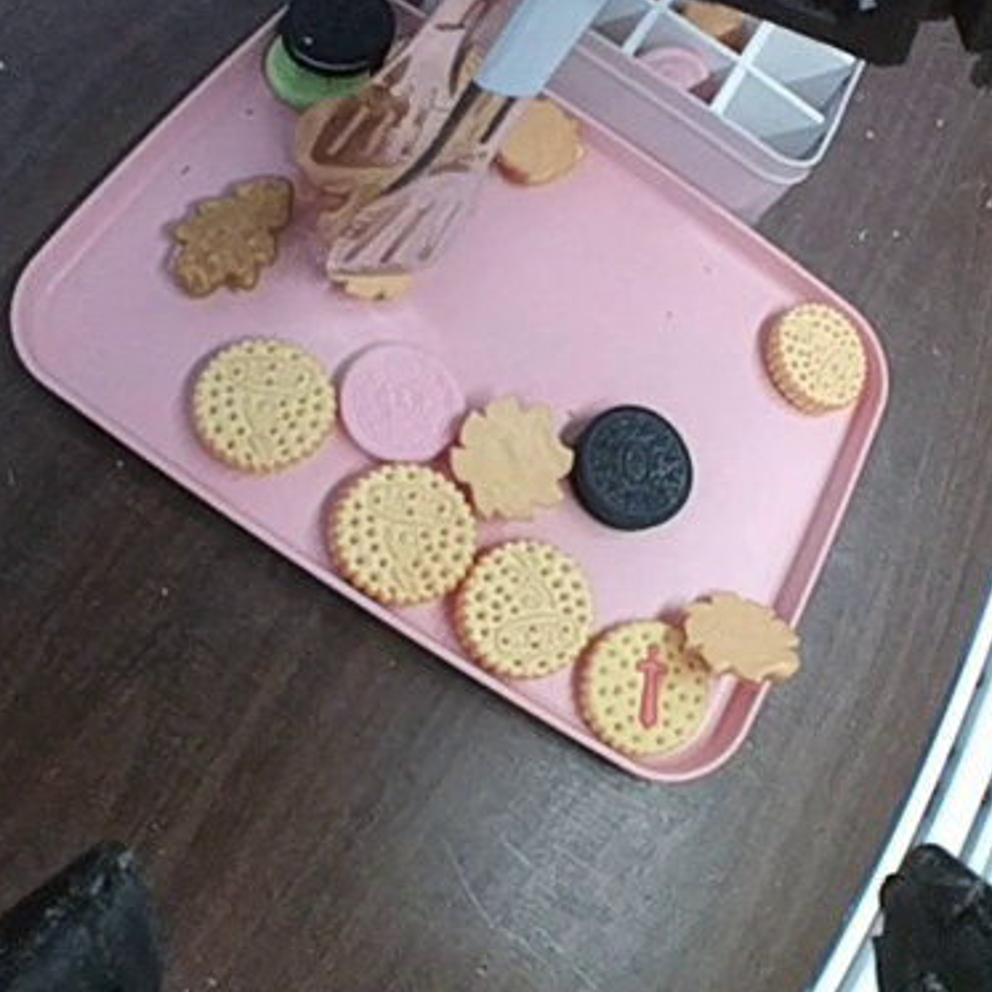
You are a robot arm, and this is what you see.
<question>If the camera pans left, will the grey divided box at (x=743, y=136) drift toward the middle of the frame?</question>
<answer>No.</answer>
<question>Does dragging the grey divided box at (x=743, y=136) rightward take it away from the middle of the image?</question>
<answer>Yes.</answer>
